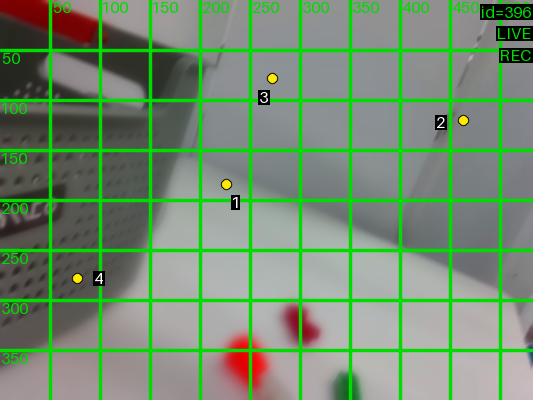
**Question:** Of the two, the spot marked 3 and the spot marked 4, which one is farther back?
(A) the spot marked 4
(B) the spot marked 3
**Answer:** (B) the spot marked 3

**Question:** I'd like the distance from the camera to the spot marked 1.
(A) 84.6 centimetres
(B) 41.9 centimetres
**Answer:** (A) 84.6 centimetres

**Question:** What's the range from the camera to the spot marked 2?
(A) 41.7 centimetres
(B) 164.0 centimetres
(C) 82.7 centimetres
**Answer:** (C) 82.7 centimetres

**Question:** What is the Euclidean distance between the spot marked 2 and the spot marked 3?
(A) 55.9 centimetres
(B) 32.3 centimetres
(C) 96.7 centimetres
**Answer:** (B) 32.3 centimetres

